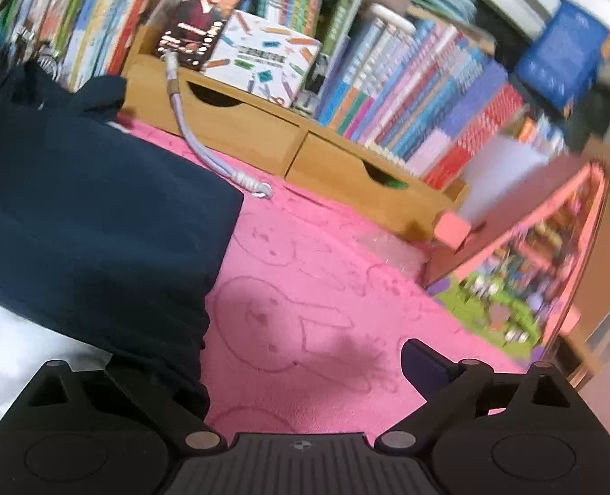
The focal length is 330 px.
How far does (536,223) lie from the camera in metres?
0.275

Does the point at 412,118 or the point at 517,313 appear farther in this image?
the point at 412,118

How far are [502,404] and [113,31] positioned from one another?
1.708 ft

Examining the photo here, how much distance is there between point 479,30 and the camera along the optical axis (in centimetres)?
37.9

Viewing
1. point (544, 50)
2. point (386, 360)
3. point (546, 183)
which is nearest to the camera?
point (386, 360)

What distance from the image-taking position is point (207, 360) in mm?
152

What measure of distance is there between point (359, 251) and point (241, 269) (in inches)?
6.05

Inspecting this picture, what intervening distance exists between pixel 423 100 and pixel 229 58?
26.2 cm

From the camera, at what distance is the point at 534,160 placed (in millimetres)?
351

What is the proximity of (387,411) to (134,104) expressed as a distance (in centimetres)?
40.9

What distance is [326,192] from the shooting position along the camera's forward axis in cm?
41.7

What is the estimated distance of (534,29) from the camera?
0.455 m

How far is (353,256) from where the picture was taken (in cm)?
33.4

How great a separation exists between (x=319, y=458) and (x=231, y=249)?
20.3cm

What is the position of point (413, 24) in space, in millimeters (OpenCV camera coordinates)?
(142, -296, 355)

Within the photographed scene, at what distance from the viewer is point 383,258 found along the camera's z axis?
359mm

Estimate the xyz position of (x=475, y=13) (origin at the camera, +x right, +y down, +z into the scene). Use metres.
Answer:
(0.306, -0.429, 0.436)

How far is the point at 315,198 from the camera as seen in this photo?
0.407 meters

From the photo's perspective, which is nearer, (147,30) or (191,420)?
(191,420)

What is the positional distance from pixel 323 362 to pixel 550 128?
0.460 m

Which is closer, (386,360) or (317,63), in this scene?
(386,360)

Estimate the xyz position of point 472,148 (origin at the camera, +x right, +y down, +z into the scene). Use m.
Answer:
(0.247, -0.150, 0.438)

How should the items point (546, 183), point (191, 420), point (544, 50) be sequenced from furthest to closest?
point (544, 50) → point (546, 183) → point (191, 420)
